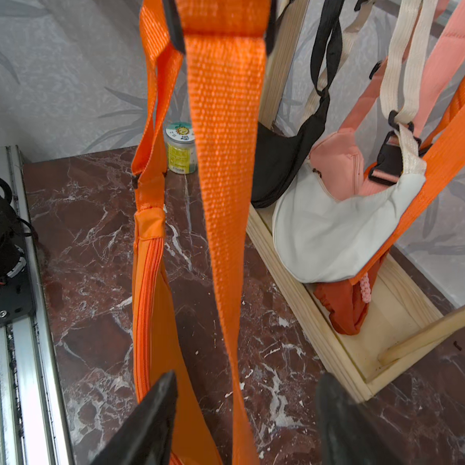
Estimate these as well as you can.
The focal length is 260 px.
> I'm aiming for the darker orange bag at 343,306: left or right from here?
right
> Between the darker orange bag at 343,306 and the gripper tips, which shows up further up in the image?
the darker orange bag at 343,306
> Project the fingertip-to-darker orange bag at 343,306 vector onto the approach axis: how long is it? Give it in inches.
9.9
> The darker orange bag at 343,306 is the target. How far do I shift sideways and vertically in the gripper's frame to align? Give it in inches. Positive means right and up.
5.9, -7.2
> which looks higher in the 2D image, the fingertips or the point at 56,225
the point at 56,225
